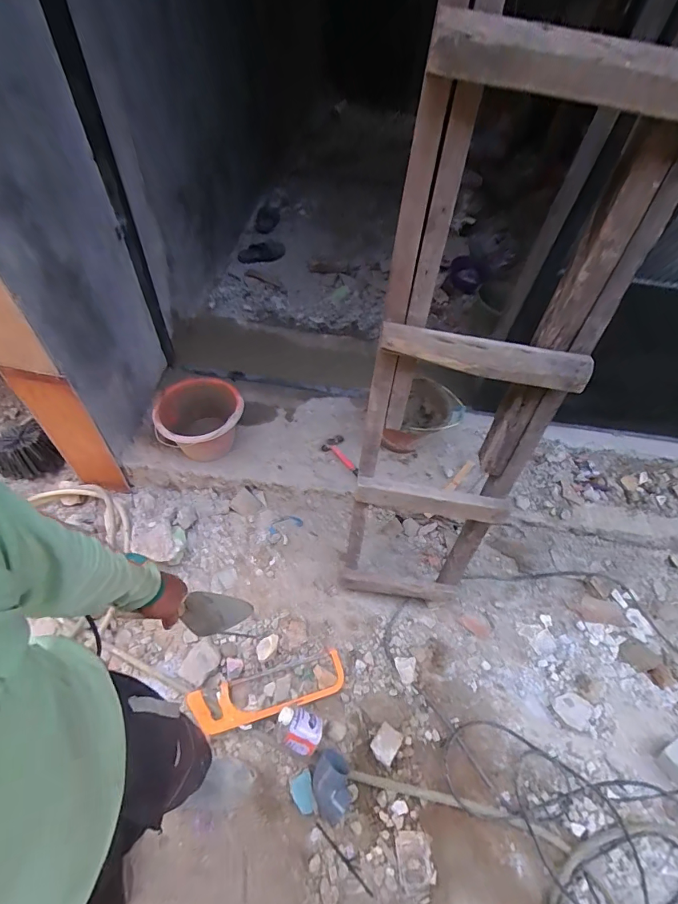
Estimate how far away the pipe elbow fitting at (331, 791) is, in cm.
105.7
